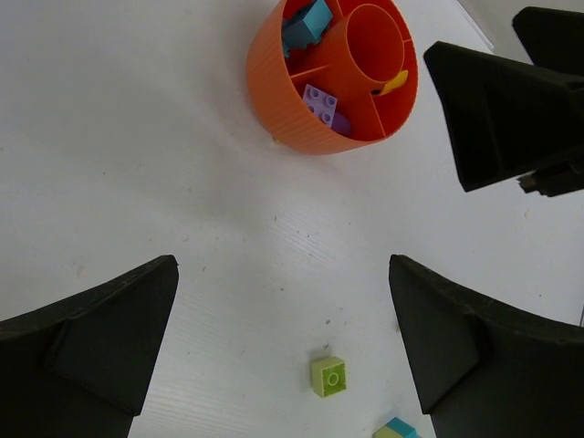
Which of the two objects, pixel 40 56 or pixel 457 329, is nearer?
pixel 457 329

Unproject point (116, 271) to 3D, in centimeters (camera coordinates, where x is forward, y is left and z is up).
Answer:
(29.3, 14.7, -3.9)

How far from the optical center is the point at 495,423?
75 mm

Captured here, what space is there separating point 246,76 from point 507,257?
497 mm

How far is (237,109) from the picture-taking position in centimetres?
34.8

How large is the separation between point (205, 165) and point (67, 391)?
0.884 feet

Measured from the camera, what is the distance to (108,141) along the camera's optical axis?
29.2 cm

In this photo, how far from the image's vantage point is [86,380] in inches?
3.42

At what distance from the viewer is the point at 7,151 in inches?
10.20

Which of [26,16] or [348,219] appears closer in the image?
[26,16]

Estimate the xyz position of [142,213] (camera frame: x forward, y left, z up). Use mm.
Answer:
(304, 130, 9)

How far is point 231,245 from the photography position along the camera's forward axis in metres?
0.34

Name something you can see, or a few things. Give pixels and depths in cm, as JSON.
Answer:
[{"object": "lime green brick", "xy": [328, 376], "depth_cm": 37.1}, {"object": "orange-red dish", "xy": [274, 100], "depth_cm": 30.0}]

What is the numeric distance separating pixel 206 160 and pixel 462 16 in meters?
0.46

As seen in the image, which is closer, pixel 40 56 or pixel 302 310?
pixel 40 56

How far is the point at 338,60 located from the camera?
281 millimetres

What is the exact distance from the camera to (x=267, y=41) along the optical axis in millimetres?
284

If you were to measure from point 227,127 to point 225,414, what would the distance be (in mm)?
274
